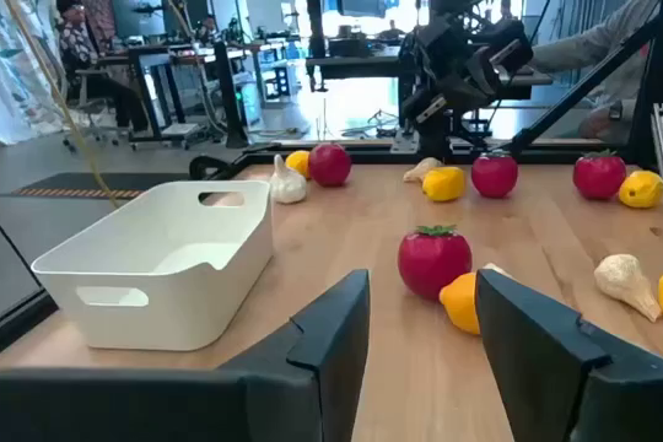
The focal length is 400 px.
How far are the tips of the gripper jaws from the red fruit at 435,252? Answer in cm.
24.6
How far ahead of your fingertips is the white basket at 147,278, counting only the way the gripper faces? Answer in cm.
16.1
sideways move needed to align with the white basket? Answer in cm.
18.6 to the left
